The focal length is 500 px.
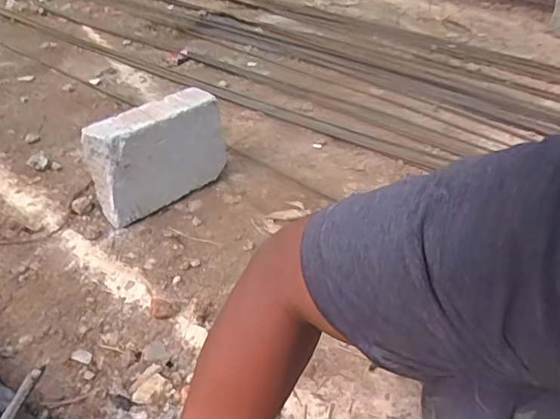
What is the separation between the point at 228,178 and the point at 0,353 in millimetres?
585

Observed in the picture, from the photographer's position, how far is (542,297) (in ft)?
0.613

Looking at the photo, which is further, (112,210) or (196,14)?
(196,14)

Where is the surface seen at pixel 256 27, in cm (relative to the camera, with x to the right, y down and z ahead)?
(-9.1, -71.9, 197.2)

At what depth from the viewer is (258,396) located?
0.365 metres

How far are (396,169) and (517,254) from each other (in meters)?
1.025

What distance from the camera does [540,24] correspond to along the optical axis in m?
1.891

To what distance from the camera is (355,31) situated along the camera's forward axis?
1.906 m

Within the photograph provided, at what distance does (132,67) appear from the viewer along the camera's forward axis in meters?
1.697

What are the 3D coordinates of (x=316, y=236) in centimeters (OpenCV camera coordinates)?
(2.4, 1.7, 32.2)

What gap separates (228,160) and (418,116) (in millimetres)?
539

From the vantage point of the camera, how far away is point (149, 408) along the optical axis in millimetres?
705

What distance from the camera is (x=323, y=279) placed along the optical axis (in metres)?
0.305

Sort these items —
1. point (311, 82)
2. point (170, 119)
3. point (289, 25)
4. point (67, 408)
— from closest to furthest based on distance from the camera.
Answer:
point (67, 408) → point (170, 119) → point (311, 82) → point (289, 25)

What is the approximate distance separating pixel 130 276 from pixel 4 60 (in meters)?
1.195

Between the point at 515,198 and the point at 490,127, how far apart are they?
4.079 ft

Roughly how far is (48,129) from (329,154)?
30.04 inches

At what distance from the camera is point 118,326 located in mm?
825

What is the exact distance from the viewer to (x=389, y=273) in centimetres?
26.5

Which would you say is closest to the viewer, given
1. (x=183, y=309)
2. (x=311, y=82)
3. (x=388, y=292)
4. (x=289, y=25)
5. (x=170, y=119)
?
(x=388, y=292)

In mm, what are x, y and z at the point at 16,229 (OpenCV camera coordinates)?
(-532, 40, 1009)

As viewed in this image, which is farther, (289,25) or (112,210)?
(289,25)

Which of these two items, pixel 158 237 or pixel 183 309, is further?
pixel 158 237
